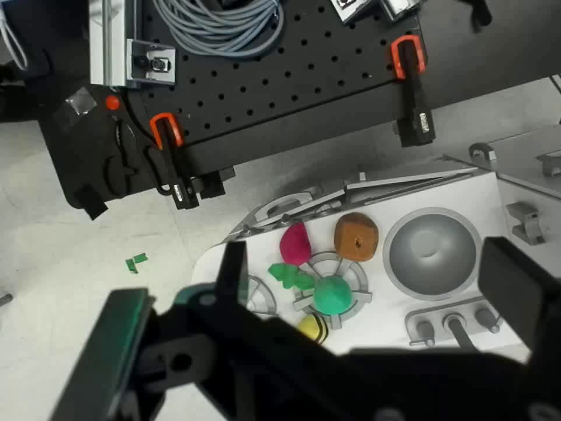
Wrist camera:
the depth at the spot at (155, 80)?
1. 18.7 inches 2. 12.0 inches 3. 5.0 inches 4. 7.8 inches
1.
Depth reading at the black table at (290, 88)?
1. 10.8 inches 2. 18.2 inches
2.
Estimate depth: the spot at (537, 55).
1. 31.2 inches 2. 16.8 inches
2.
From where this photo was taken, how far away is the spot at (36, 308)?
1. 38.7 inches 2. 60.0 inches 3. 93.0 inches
2.
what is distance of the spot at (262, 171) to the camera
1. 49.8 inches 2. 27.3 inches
1.
